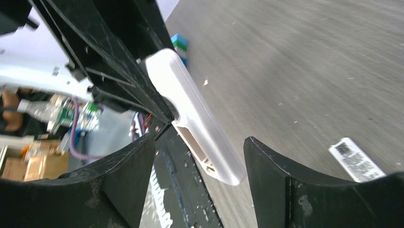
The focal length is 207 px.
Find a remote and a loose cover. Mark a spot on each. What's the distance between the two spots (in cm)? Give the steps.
Remote: at (195, 114), depth ≈ 14.7 cm
Loose cover: at (354, 160), depth ≈ 21.1 cm
Offset in the image plane ≈ 16.9 cm
Depth offset = 21.1 - 14.7 = 6.4 cm
Total distance = √(offset in the image plane² + depth offset²) = √(16.9² + 6.4²) = 18.1 cm
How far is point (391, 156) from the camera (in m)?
0.194
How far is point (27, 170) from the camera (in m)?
2.461
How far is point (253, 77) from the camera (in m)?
0.331
